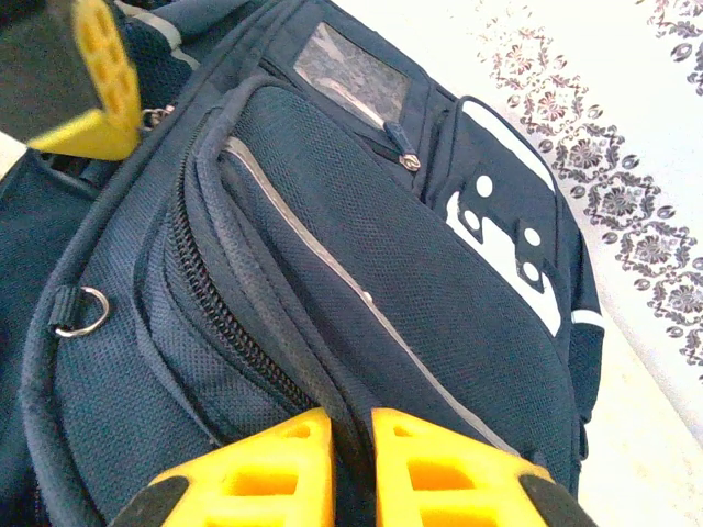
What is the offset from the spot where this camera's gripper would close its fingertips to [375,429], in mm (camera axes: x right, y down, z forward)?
(4, -5, -13)

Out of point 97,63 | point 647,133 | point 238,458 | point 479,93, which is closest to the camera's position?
point 238,458

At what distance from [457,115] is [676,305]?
0.322 metres

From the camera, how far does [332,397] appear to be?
0.089 meters

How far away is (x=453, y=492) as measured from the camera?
60 mm

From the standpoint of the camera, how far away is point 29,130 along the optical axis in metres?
0.152

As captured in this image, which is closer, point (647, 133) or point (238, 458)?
point (238, 458)

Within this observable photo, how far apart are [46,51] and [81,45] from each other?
0.010m

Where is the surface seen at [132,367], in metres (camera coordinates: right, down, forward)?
(-0.056, 0.025, 0.109)

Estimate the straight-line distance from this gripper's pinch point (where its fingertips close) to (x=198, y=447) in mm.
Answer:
39

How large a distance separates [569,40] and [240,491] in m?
0.479

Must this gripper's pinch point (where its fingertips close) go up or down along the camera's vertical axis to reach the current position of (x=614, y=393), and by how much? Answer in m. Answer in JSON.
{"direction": "down", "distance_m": 0.089}

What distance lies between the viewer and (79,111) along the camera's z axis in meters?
0.152

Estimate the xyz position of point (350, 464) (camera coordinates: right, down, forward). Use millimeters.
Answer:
(0, 40, 89)

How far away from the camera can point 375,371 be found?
130 mm

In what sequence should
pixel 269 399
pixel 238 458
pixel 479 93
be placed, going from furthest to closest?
pixel 479 93, pixel 269 399, pixel 238 458

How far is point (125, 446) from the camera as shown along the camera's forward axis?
101mm

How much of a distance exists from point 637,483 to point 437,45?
48.9 cm

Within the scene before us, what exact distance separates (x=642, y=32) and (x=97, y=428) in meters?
0.478

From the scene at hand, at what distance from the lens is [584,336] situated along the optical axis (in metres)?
0.322

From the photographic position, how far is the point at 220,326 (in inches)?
3.89

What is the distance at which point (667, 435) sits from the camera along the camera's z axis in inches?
17.40

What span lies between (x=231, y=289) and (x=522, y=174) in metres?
0.298

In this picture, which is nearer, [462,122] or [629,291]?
[462,122]

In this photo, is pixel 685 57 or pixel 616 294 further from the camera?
pixel 616 294

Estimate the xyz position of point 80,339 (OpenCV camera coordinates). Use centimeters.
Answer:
(-7.1, 1.9, 11.2)

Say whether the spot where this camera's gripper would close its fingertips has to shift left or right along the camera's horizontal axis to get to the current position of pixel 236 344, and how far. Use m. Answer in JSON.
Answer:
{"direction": "left", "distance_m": 0.027}
